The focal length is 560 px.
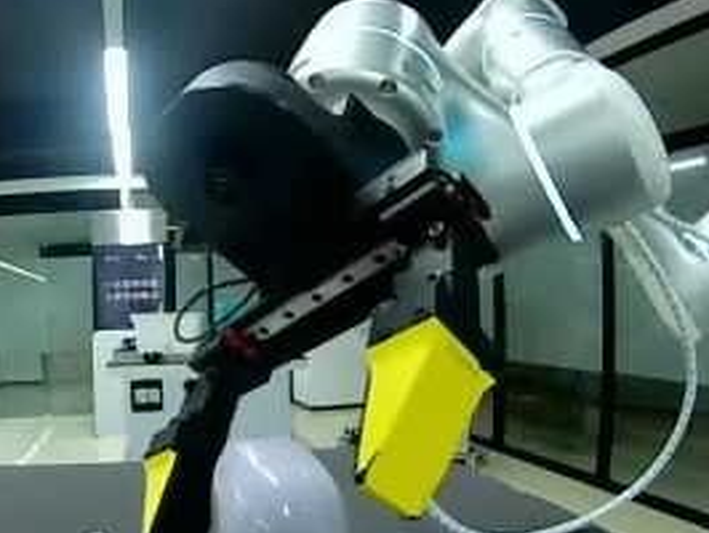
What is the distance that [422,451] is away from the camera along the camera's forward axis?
0.113 m

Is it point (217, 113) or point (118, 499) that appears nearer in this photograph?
point (217, 113)

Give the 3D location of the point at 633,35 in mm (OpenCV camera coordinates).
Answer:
(1251, -1091, 2167)

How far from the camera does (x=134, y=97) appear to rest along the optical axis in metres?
3.448

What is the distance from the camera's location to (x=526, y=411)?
3202mm

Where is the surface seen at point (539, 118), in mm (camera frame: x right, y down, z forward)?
(110, -91, 315)

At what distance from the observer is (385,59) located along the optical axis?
0.913ft

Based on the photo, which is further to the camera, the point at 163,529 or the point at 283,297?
the point at 283,297

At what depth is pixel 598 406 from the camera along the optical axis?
103.75 inches

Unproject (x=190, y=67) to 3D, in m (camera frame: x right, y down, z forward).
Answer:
(-0.964, -1.262, 3.226)

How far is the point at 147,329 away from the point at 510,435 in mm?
2282

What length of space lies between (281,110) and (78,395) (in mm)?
4528

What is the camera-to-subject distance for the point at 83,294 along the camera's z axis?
14.107ft

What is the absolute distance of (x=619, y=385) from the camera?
255.6 centimetres

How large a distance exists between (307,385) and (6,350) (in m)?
2.555

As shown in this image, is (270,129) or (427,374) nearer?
(427,374)

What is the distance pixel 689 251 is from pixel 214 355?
0.585 metres

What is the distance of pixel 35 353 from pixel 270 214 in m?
4.718

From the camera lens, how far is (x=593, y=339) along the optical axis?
2748mm

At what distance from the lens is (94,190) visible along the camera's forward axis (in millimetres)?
4413

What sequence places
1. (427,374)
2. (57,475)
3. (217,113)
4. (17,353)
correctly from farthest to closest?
(17,353)
(57,475)
(217,113)
(427,374)

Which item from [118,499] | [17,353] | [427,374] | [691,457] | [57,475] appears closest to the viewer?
[427,374]

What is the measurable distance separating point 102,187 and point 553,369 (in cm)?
359.4
